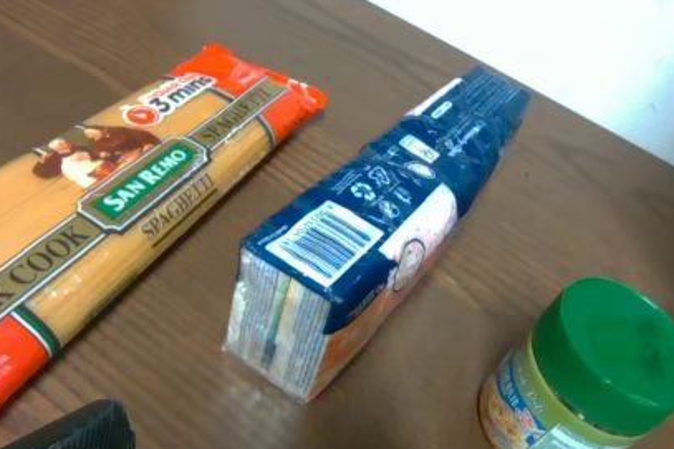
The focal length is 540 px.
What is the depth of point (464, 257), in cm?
36.0
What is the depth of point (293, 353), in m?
0.231
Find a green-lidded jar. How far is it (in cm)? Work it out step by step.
Position in the image: (595, 381)
Endpoints: (536, 325), (630, 443)
Size in the image = √((630 − 536)² + (443 − 325)²) = 151 px
True size ≈ 6.1 cm
Distance = focal length × true size / size in the image = 540 × 6.1 / 151 = 21.8 cm
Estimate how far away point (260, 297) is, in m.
0.220
